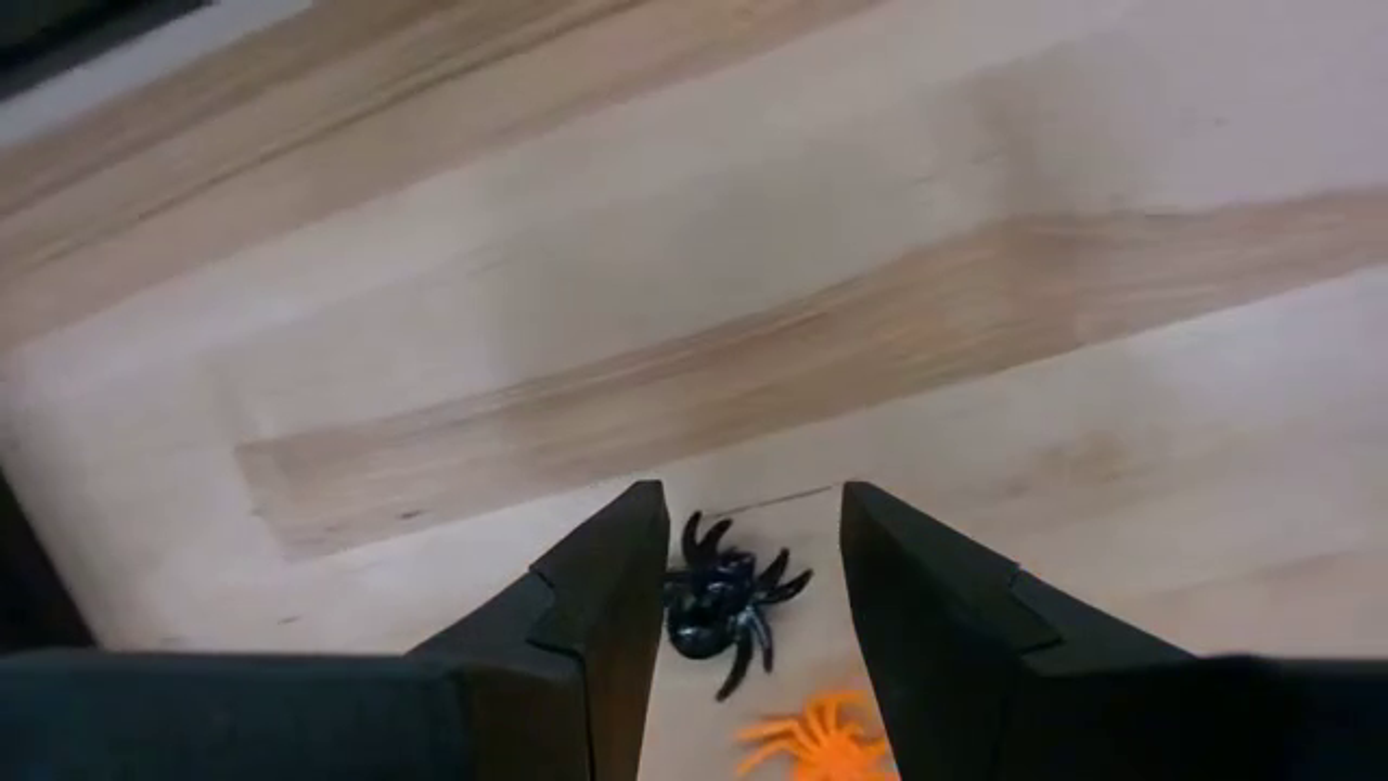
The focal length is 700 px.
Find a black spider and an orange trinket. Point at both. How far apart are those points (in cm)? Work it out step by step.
Black spider: at (725, 602), depth ≈ 12.0 cm
Orange trinket: at (820, 736), depth ≈ 12.5 cm
Difference across the image ≈ 3.1 cm
Depth difference = 12.5 − 12.0 = 0.5 cm
Total distance = √(difference across the image² + depth difference²) = √(3.1² + 0.5²) = 3.1 cm
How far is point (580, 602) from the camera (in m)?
0.067
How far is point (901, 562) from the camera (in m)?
0.082
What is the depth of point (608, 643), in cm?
6.5
